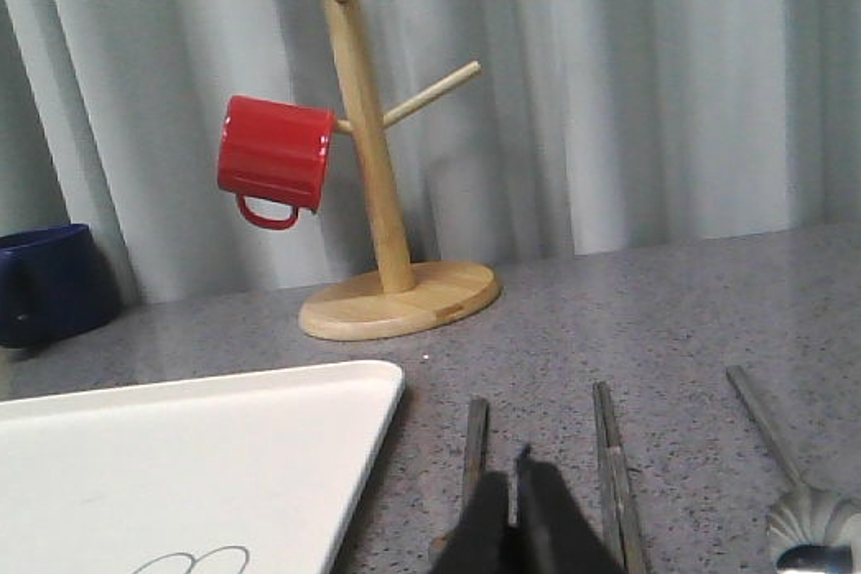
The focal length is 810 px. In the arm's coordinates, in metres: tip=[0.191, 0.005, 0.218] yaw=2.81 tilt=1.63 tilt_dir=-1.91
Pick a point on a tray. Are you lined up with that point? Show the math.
Tray: pixel (167, 518)
Spot straight below the gripper: below the picture
Gap right in the picture: about -0.172 m
Gap up in the picture: about 0.210 m
Picture right, in the arm's axes = (cos(yaw), sin(yaw)) = (cos(2.81), sin(2.81)) = (-0.946, 0.326)
Picture up, in the arm's axes = (-sin(yaw), cos(yaw)) = (-0.326, -0.946)
Move = gap right * picture right + gap up * picture up = -0.172 * (-0.946, 0.326) + 0.210 * (-0.326, -0.946) = (0.094, -0.255) m
Target = tip + move = (0.191, 0.005) + (0.094, -0.255) = (0.285, -0.250) m
Length of the move = sqrt(0.094^2 + (-0.255)^2) = 0.272 m
Lined up (within 0.02 m)? 0.272 >= 0.02, so no
